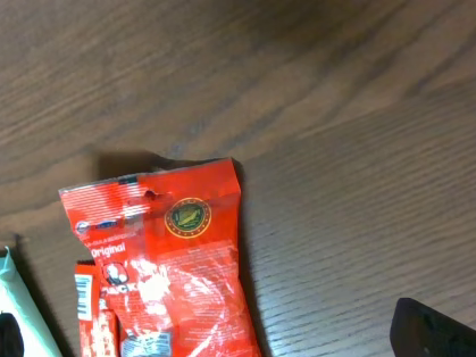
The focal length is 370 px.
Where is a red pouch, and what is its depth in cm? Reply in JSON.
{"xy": [98, 318], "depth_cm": 27.0}
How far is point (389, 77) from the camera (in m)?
0.220
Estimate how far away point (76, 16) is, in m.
0.263
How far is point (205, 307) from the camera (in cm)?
22.6
